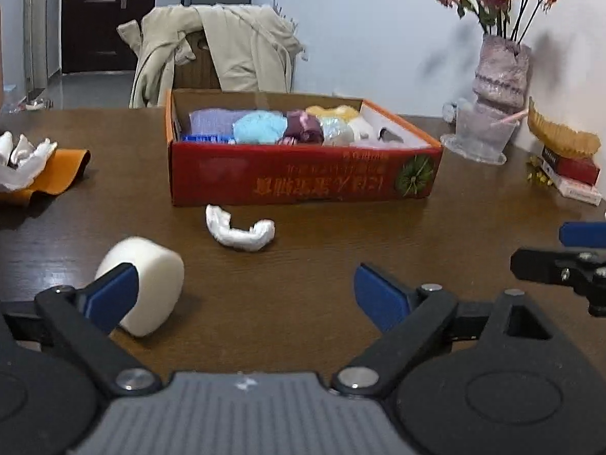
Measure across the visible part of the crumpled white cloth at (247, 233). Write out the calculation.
Physical span ≈ 6.1 cm
Opposite edges: (206, 222), (272, 240)
Span in pixels = √((272 - 206)² + (240 - 222)²) = 68 px
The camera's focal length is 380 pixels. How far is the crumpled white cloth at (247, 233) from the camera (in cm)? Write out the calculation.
Depth = focal length · physical span / span in pixels = 380 · 6.1 / 68 = 34.1 cm
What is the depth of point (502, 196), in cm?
48.4
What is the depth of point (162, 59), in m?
1.11
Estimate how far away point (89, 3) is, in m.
4.00
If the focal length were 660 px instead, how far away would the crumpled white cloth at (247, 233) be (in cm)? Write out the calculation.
Depth = focal length · physical span / span in pixels = 660 · 6.1 / 68 = 59.2 cm
